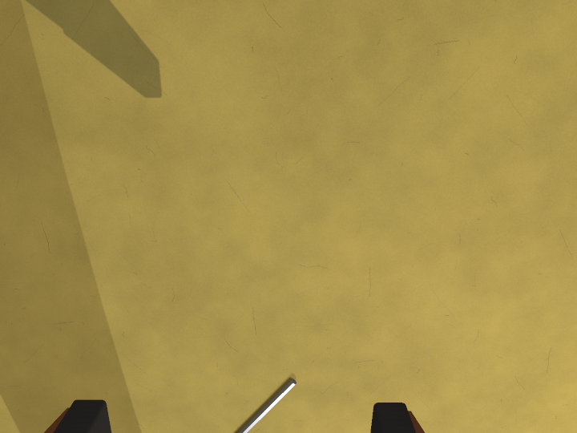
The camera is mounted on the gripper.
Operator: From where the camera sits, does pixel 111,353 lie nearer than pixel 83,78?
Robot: No
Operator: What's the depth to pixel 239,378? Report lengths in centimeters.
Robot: 27.7
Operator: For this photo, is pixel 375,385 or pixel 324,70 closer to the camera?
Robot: pixel 324,70
